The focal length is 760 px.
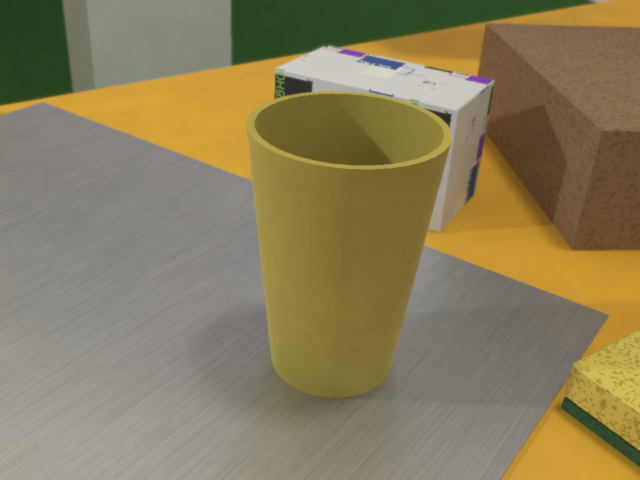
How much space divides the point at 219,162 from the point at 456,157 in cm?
16.8

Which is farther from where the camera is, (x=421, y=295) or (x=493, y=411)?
(x=421, y=295)

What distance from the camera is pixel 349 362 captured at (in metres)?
0.303

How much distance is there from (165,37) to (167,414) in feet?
5.965

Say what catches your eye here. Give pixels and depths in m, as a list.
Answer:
- cup (341,229): 0.264 m

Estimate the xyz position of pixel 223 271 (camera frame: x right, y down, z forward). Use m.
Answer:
(-0.050, 0.016, 0.392)

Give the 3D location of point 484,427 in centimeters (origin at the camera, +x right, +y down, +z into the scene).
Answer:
(6.6, 7.5, 30.3)

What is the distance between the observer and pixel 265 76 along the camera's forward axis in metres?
0.675

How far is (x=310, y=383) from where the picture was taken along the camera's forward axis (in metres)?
0.311

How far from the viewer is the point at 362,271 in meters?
0.275

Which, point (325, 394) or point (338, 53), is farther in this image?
point (338, 53)

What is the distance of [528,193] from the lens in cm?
49.6

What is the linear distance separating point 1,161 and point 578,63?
38.3 cm

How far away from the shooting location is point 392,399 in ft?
1.033

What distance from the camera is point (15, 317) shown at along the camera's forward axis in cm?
35.0

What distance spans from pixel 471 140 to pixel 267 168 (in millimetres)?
213

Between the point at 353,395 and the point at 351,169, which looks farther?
the point at 353,395

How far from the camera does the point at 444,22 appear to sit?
4.304 m
